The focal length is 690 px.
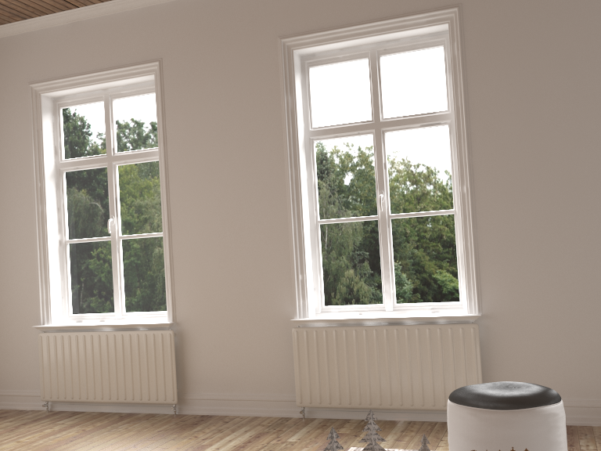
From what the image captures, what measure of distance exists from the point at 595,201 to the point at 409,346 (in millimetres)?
1404

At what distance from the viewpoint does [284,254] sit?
4772 mm

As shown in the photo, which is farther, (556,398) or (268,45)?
(268,45)

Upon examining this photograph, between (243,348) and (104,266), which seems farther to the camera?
(104,266)

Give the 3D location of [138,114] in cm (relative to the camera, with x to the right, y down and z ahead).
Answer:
(-127, -87, 544)

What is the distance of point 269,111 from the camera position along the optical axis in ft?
15.9

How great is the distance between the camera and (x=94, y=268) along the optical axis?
5551 millimetres

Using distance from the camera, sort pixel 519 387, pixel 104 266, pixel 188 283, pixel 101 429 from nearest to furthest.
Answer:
pixel 519 387 → pixel 101 429 → pixel 188 283 → pixel 104 266

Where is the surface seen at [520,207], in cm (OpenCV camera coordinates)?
(134, -11, 426)

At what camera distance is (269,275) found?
189 inches

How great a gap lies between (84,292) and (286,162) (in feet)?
6.85

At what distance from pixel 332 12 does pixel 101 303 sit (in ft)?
9.39

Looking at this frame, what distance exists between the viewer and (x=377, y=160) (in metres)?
4.75

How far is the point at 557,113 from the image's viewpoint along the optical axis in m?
4.20

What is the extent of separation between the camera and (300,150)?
4.82m

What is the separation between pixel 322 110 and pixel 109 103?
1.77 meters

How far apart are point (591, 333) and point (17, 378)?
4278 mm

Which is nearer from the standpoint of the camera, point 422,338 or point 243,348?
point 422,338

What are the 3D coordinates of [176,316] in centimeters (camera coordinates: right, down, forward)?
(-91, 67, 505)

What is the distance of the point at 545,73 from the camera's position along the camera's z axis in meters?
4.23

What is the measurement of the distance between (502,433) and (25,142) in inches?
170

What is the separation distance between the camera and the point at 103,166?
18.1 ft

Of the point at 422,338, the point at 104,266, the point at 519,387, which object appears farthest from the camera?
the point at 104,266
